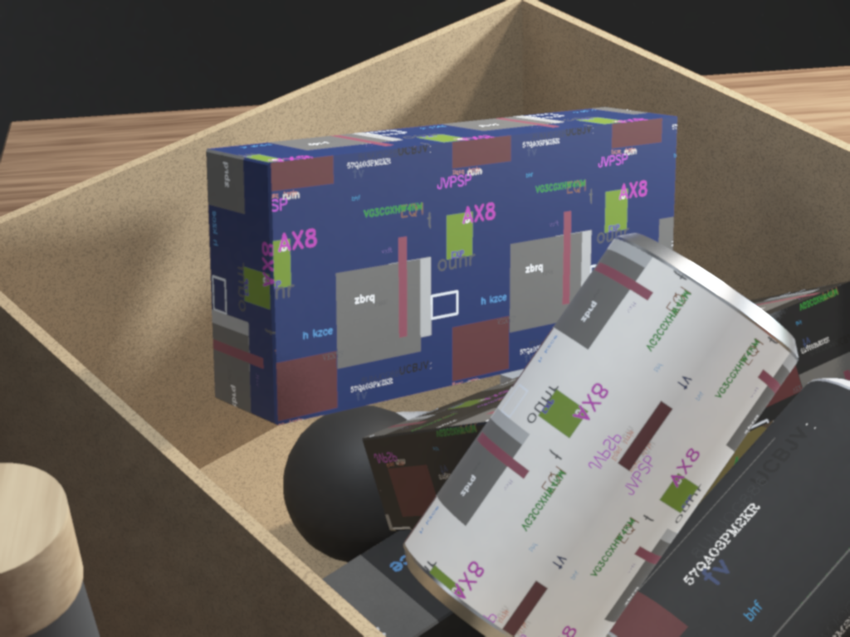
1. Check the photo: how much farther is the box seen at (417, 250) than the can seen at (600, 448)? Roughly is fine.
about 8 cm
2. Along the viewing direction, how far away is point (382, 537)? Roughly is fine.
about 65 cm
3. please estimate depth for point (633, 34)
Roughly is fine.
about 291 cm
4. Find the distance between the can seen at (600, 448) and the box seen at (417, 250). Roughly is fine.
about 11 cm
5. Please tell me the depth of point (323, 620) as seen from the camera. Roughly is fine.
about 46 cm
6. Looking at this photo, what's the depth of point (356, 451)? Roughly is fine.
about 65 cm
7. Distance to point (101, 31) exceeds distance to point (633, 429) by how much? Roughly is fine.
about 255 cm
